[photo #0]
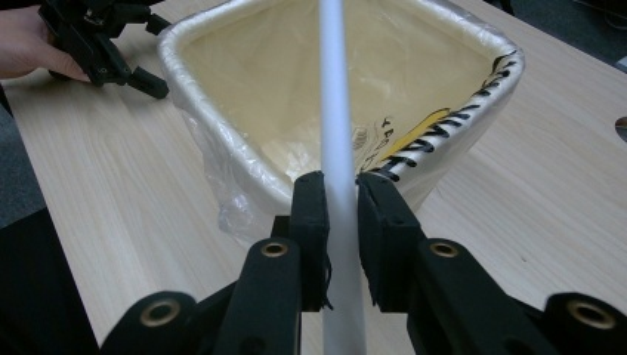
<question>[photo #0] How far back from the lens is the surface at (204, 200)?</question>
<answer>29.8cm</answer>
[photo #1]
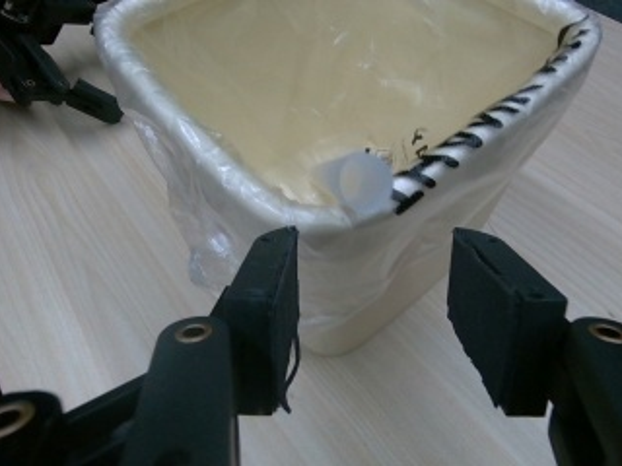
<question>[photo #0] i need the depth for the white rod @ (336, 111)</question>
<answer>12.2cm</answer>
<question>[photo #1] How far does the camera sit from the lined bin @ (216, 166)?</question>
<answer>13.3cm</answer>
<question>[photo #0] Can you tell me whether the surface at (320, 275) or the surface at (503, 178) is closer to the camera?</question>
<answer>the surface at (320, 275)</answer>
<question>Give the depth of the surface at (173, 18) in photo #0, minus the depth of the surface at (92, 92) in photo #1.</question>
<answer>10.9cm</answer>
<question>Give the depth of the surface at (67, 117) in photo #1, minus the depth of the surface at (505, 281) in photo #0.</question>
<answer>12.0cm</answer>
